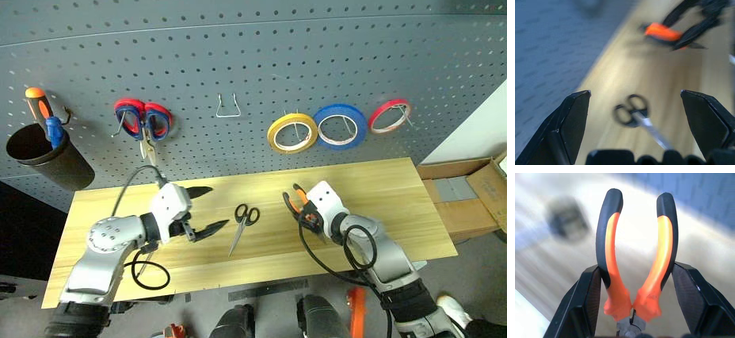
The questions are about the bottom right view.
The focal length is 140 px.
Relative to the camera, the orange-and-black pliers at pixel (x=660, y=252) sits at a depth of 0.085 metres.
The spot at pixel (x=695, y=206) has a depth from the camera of 0.205 metres.
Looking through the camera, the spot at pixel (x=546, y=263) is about 0.186 metres away.
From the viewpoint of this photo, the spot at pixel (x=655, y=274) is 0.086 metres away.
